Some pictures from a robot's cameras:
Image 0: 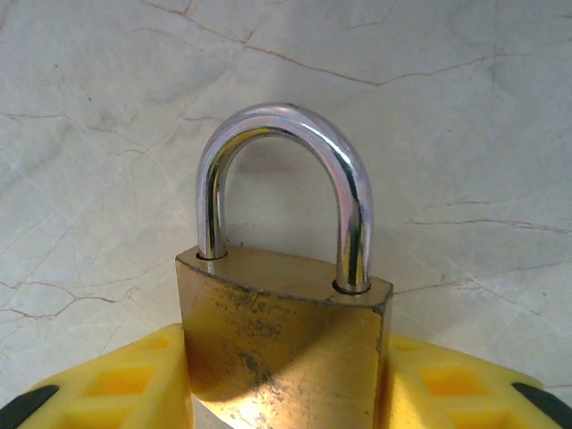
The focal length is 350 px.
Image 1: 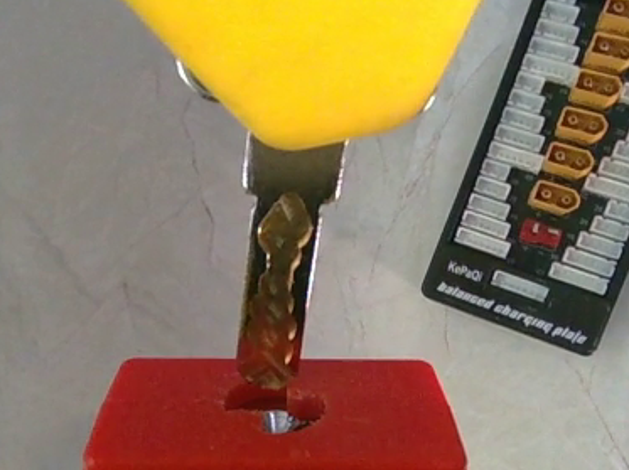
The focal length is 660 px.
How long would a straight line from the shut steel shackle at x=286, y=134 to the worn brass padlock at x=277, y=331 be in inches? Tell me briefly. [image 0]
About 1.5 in, straight-line.
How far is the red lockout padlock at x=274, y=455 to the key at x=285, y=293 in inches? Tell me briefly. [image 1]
Around 0.7 in.
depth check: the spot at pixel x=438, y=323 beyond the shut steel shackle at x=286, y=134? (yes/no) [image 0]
Yes.
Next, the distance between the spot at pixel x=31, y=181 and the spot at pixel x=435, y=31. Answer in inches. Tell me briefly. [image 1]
Estimated: 12.4 in.
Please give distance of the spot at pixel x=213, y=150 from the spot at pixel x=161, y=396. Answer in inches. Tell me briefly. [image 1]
About 9.6 in.
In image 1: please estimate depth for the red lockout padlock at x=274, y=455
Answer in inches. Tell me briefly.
Roughly 2.5 in from the viewpoint.
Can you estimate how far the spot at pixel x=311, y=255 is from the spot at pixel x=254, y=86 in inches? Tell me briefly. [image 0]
About 1.6 in apart.
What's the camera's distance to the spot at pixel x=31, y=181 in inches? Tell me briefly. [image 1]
Somewhere near 12.9 in.
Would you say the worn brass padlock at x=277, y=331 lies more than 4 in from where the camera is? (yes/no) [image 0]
No.
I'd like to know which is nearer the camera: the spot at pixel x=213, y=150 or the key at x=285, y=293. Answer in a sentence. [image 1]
It's the key at x=285, y=293.
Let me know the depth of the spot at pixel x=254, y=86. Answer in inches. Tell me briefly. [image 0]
Looks like 3.1 in.
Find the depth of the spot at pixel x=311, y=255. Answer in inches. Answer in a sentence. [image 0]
That's 3.4 in.
